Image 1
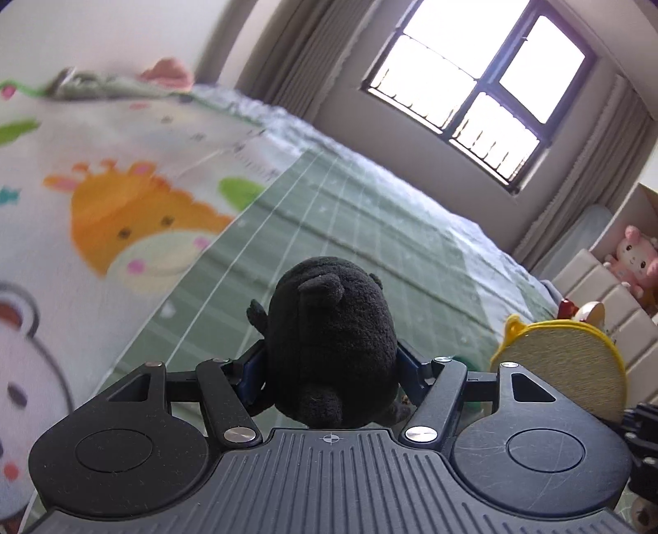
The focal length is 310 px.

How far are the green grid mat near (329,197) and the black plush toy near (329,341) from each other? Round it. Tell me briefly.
About 59 centimetres.
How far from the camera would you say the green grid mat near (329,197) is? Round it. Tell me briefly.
I'd say 66 centimetres.
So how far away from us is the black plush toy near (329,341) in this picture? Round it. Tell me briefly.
It's 11 centimetres away.
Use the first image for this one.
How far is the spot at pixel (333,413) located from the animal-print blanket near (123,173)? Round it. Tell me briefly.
44 centimetres or so.
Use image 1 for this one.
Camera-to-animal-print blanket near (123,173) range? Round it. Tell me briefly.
It's 36 centimetres away.
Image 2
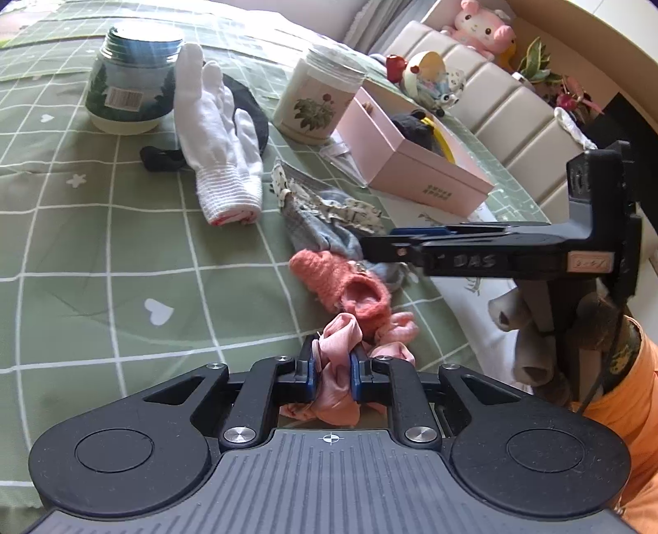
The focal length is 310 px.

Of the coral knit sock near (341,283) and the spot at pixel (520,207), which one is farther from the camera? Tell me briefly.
I'd go with the spot at pixel (520,207).
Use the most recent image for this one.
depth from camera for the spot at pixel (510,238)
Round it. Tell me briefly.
Roughly 16 centimetres.
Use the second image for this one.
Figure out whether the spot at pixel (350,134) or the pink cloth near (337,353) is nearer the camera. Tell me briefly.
The pink cloth near (337,353) is closer.
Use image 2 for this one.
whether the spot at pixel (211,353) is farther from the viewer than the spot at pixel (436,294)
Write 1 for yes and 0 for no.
0
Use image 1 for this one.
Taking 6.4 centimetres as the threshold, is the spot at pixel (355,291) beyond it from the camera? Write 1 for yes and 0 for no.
1
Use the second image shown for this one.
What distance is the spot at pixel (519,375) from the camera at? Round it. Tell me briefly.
Roughly 19 centimetres.
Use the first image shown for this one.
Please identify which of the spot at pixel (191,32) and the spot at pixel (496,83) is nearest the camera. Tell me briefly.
The spot at pixel (191,32) is nearer the lens.
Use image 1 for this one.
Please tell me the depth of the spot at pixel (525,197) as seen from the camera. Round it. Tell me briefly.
Looks like 197 centimetres.
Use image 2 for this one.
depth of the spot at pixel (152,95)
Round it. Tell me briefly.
It's 18 centimetres away.
